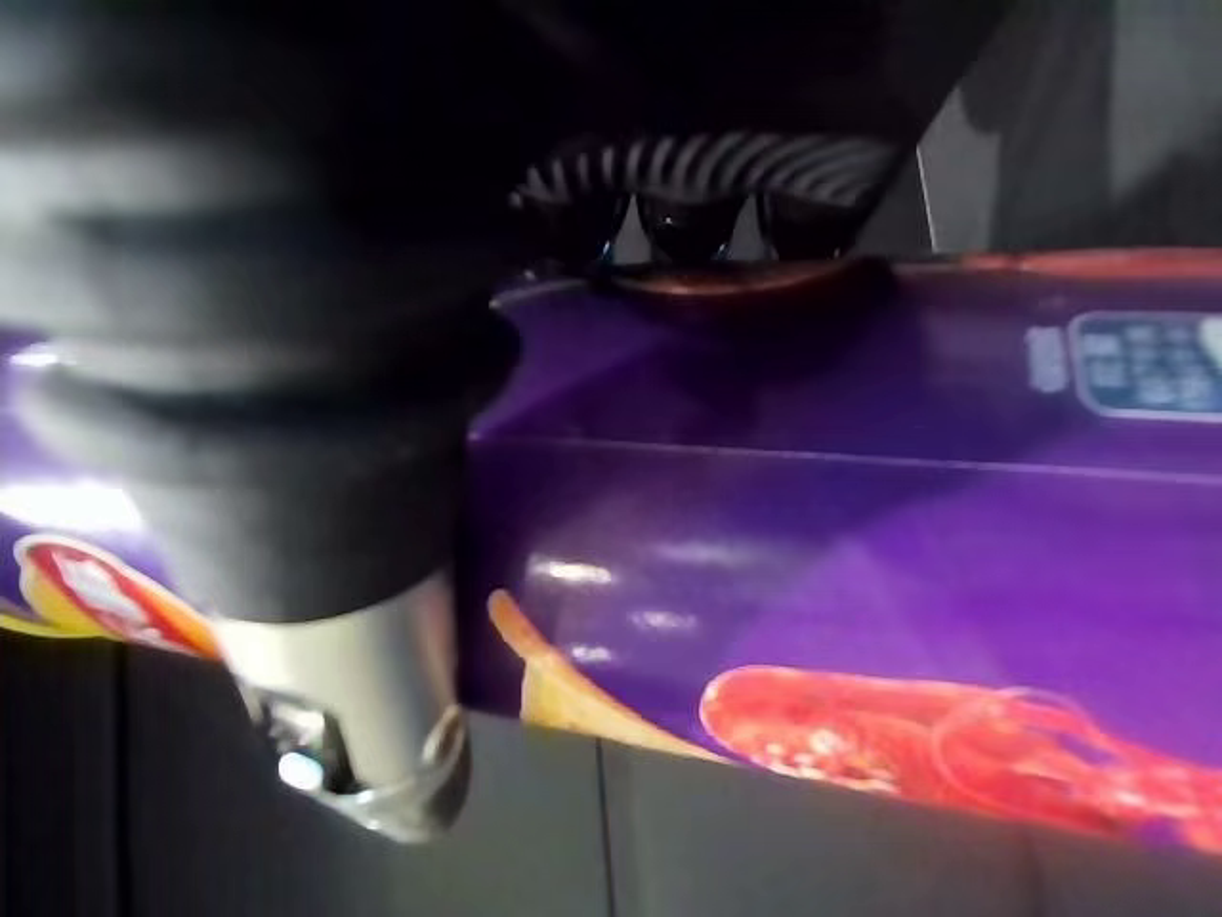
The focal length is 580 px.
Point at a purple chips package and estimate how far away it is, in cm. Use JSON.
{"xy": [875, 530], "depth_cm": 6.4}
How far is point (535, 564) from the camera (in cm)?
7.6
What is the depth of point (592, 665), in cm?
7.7
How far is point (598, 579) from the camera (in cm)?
7.4
